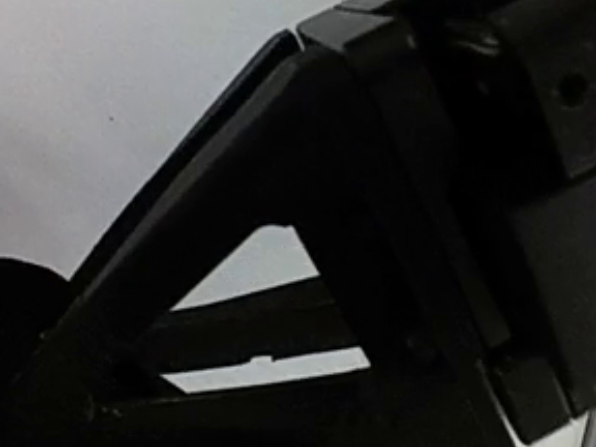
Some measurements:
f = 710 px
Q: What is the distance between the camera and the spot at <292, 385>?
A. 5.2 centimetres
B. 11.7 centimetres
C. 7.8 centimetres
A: B.
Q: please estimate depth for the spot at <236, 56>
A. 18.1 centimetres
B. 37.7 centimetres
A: B.
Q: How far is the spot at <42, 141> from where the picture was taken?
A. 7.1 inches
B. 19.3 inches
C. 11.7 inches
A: C.
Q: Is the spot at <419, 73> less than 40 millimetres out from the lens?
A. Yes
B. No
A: B.
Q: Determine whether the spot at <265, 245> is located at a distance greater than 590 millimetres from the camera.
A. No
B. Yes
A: A.
